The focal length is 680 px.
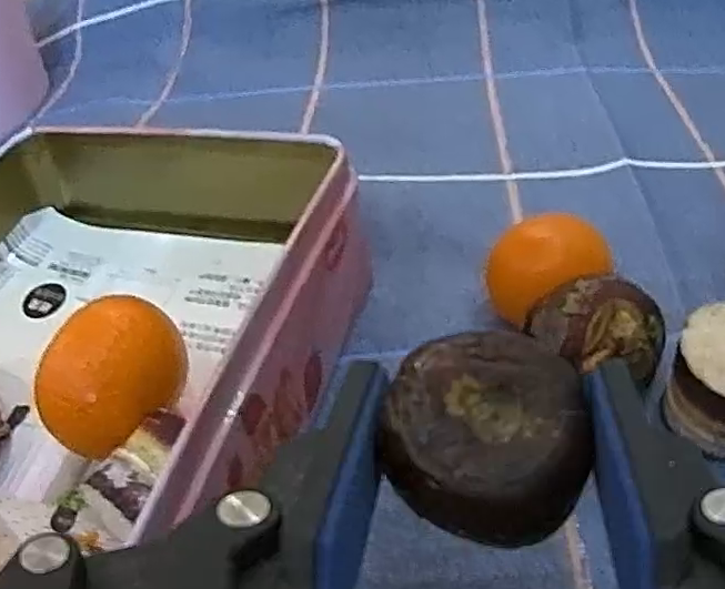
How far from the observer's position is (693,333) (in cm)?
15.4

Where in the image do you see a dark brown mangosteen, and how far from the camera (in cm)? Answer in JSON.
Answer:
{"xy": [486, 433], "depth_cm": 10.3}

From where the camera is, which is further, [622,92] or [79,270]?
[622,92]

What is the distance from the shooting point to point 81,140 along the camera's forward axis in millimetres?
245

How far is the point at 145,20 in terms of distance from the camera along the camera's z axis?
1.299 feet

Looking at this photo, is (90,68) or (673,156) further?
(90,68)

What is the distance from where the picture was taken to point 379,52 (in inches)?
13.94

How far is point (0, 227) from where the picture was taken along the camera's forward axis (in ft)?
0.82

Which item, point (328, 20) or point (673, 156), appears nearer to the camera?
point (673, 156)

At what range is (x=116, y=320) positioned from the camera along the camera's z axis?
0.17m

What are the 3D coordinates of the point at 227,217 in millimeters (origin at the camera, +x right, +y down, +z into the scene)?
(-51, -28, 251)

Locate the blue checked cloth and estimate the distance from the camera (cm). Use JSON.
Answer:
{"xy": [617, 72], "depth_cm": 31.9}

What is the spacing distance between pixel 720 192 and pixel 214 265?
0.20 m

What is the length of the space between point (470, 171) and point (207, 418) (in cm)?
16.8

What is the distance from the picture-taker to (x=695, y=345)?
152 mm

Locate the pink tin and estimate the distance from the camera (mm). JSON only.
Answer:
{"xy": [329, 250], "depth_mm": 191}

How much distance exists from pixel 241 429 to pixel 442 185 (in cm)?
14.6

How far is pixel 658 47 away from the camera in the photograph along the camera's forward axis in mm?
330

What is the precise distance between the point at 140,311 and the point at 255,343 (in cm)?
3.7

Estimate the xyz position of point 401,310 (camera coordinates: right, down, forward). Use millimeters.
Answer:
(12, 5, 218)
